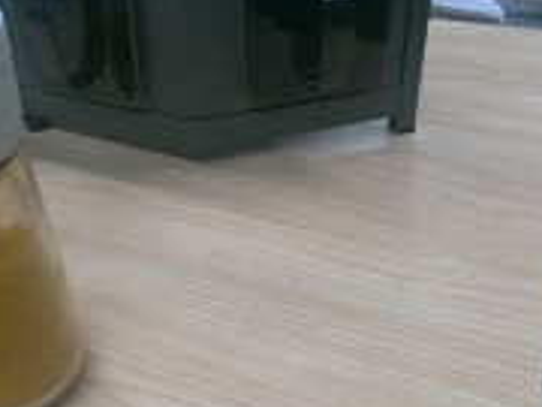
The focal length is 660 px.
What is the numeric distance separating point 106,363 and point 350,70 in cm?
21.8

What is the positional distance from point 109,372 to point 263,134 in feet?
0.603

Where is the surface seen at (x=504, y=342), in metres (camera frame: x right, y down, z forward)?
(0.094, 0.057, 0.275)

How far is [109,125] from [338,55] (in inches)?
5.76

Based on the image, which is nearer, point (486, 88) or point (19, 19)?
point (19, 19)

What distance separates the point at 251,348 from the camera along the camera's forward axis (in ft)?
0.882

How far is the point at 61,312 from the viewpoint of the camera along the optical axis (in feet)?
0.744

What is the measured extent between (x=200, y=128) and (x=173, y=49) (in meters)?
0.048

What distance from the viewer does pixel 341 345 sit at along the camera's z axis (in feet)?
0.890

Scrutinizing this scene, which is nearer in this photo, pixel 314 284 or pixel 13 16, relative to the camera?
pixel 314 284

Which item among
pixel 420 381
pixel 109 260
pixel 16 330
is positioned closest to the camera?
pixel 16 330

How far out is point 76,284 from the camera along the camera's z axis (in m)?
0.300

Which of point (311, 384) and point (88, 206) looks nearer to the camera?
point (311, 384)

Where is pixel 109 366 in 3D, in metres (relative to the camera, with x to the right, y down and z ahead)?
(-0.066, 0.066, 0.258)

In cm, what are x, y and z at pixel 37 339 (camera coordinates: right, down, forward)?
(-8.1, 4.7, 21.7)

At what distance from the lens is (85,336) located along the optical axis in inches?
10.70

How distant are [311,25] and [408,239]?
120 millimetres

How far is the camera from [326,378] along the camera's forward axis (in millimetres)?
256

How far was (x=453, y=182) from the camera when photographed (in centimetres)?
37.8

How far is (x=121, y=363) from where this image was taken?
0.850 ft

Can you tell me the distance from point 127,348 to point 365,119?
216mm

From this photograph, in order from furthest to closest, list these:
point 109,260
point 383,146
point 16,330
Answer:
point 383,146 → point 109,260 → point 16,330

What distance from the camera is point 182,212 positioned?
352 mm
